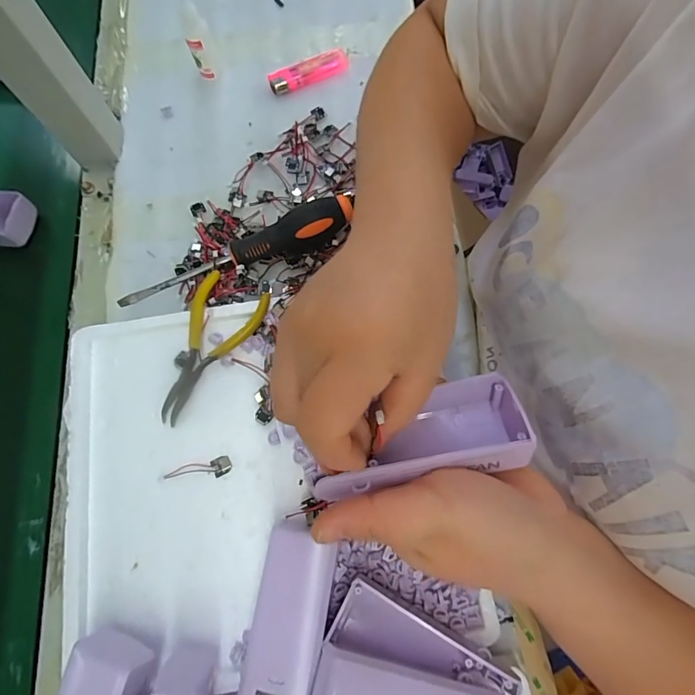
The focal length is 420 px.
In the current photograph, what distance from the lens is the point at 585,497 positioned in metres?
0.210

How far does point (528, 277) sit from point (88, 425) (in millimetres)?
311

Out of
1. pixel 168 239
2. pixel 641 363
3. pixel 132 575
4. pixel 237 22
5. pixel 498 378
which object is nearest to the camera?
pixel 641 363

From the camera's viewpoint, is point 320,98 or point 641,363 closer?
point 641,363

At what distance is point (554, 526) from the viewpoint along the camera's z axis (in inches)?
7.24

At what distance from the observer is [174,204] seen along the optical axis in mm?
376

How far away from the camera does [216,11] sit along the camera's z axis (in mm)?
442

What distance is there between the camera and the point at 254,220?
1.202 feet

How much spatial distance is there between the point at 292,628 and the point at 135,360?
0.217 metres

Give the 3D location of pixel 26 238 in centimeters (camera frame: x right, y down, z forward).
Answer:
(-29.6, -10.0, 38.2)

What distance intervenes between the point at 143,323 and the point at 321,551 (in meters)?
0.216

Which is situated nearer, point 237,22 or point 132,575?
point 132,575

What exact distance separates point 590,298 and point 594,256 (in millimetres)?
19

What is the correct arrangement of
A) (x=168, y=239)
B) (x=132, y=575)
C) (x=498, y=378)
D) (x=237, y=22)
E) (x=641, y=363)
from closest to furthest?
(x=641, y=363), (x=498, y=378), (x=132, y=575), (x=168, y=239), (x=237, y=22)

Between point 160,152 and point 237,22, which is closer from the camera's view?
point 160,152

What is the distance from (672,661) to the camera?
0.631 feet

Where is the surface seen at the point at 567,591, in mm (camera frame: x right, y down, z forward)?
(94, 105, 178)

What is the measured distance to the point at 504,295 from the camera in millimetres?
236

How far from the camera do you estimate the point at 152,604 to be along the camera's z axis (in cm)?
27.7

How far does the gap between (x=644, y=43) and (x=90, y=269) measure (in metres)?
0.410

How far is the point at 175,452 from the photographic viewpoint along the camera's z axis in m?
0.302

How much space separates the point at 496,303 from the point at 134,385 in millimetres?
266

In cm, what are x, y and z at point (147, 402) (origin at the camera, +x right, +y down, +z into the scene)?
(-15.1, 4.1, 31.4)
